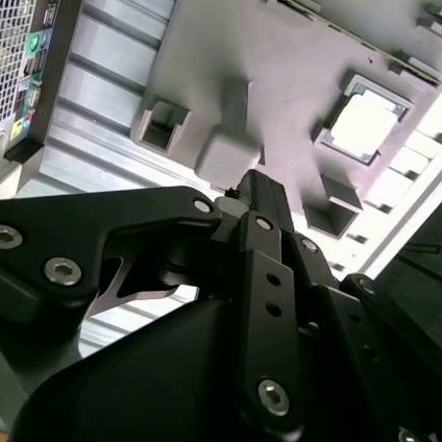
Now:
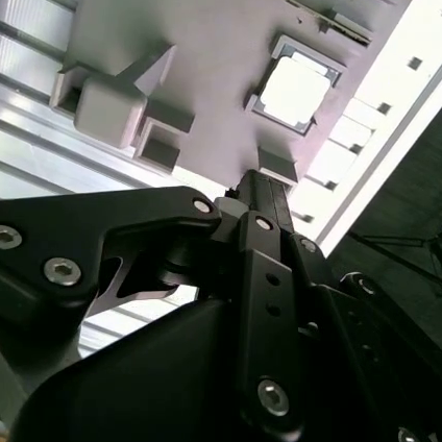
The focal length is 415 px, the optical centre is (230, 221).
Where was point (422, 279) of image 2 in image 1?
[436, 284]
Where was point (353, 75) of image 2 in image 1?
[418, 110]
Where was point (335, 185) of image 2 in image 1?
[390, 208]
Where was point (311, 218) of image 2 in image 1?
[364, 239]
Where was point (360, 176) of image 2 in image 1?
[414, 201]
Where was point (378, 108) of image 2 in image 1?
[435, 138]
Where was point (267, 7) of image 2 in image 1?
[341, 48]
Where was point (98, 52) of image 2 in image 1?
[177, 87]
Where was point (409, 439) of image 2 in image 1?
on the gripper
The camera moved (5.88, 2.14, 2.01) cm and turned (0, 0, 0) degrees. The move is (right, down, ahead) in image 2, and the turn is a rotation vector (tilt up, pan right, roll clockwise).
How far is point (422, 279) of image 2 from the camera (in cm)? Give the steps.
Same point in image 1: (436, 284)
Lens distortion: small
With the camera's turn undone = (436, 284) rotated by (0, 0, 0) degrees = (436, 284)
Parallax in x = 436 - 422 = 14 px
Pixels from centre = 436 - 230 = 206 px
Depth = (focal length × move right - pixels from centre × move ahead) / parallax = (415 × 5.88 - 206 × 2.01) / 14 = (2440.2 - 414.06) / 14 = 2026.14 / 14 = 144.7 cm
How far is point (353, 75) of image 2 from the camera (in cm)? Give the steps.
Same point in image 1: (418, 110)
Lens distortion: small
With the camera's turn undone = (418, 110) rotated by (0, 0, 0) degrees = (418, 110)
Parallax in x = 418 - 353 = 65 px
Pixels from centre = 418 - 230 = 188 px
Depth = (focal length × move right - pixels from centre × move ahead) / parallax = (415 × 5.88 - 188 × 2.01) / 65 = (2440.2 - 377.88) / 65 = 2062.32 / 65 = 31.7 cm
